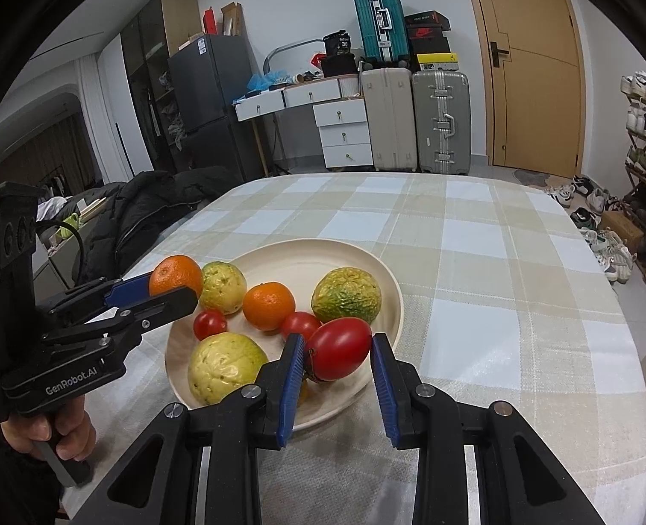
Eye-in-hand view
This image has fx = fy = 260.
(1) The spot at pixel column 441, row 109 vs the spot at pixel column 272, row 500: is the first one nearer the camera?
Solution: no
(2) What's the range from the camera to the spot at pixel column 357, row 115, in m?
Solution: 1.60 meters
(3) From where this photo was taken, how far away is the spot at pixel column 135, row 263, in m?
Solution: 0.64 meters
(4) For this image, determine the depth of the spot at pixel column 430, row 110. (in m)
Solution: 1.37 meters
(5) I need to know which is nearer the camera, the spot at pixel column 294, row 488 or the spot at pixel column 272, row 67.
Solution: the spot at pixel column 294, row 488
